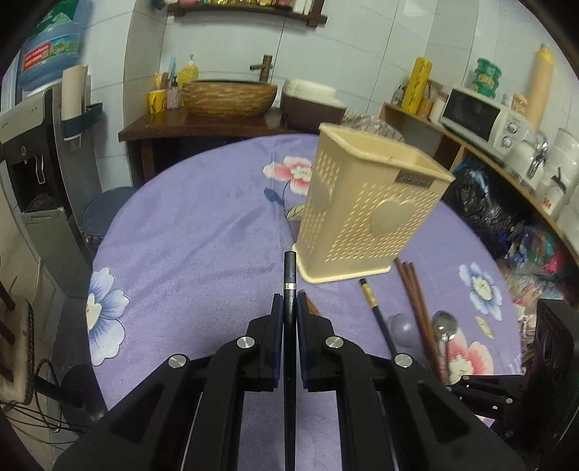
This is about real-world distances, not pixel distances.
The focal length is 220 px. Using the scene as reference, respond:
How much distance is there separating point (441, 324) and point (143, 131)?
917 mm

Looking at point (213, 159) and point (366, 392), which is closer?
point (366, 392)

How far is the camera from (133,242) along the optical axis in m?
0.23

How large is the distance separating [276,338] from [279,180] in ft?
1.15

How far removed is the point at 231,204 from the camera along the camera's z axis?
31.9 cm

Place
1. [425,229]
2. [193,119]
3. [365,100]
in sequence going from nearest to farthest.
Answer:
[425,229], [193,119], [365,100]

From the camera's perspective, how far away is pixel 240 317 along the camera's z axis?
19.9 centimetres

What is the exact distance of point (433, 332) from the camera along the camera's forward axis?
0.22 meters

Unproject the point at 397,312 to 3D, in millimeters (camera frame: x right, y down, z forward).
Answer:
(131, 84, 239)

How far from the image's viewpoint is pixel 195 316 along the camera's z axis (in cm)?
18.8

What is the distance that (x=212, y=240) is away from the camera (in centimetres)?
26.1

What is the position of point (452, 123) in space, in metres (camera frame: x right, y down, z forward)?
(0.792, -0.584, 0.743)

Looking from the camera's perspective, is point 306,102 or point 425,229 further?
point 306,102

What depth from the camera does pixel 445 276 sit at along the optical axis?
0.31 metres

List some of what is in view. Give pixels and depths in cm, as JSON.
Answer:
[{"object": "black chopstick", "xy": [289, 286], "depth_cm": 11.9}, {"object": "cream utensil holder", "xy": [368, 210], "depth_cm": 18.3}]

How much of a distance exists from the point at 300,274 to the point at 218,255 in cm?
9.6

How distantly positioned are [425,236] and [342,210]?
0.968 feet

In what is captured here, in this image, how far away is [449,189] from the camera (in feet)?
2.33
